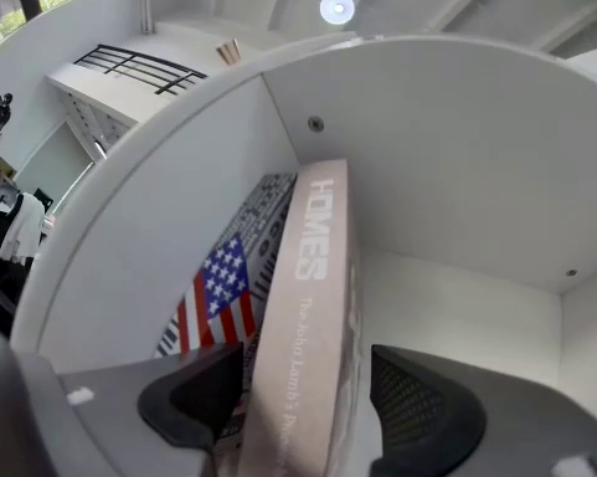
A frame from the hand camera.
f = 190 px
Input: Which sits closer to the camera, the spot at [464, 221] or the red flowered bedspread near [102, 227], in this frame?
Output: I can't see the red flowered bedspread here.
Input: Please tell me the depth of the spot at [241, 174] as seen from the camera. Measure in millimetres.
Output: ~137 mm
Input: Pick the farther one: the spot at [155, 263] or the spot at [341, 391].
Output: The spot at [155, 263]
